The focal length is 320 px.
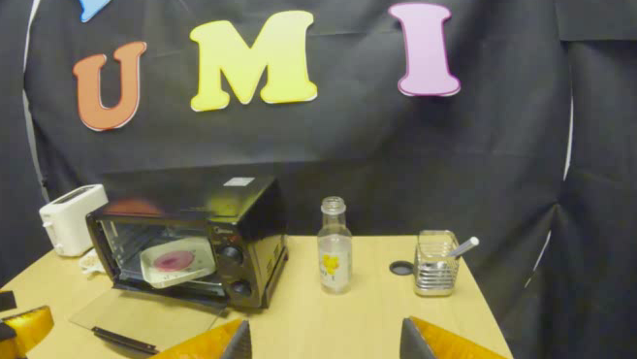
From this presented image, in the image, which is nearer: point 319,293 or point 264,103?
point 319,293

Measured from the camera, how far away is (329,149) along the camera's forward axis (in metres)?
0.815

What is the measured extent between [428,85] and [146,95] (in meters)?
0.807

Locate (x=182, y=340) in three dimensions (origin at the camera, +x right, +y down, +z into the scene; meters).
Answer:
(-0.227, 0.294, 0.411)

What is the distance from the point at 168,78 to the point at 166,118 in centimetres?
14.1

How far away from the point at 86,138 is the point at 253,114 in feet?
2.139

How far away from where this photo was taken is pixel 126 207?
0.532 metres

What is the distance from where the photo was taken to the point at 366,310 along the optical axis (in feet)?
1.580

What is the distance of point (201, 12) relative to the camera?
2.439 ft

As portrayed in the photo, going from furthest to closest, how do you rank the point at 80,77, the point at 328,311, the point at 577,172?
the point at 80,77
the point at 577,172
the point at 328,311

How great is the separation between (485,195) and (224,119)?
0.766 metres

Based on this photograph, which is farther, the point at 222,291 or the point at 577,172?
the point at 577,172

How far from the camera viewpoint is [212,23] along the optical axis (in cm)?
74.9

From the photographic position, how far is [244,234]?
45.2 centimetres

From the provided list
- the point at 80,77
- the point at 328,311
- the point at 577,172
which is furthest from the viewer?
the point at 80,77

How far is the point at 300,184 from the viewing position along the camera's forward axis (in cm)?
85.0

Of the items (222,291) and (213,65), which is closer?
(222,291)

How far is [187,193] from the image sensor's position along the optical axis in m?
0.580

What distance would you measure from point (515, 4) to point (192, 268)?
3.667 ft

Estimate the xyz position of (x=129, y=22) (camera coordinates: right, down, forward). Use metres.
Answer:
(-0.606, -0.595, 0.743)

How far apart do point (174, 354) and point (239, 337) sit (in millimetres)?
34

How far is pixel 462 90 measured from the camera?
2.368 feet

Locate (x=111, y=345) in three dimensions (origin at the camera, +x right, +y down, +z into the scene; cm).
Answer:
(-37.3, 32.3, 38.0)
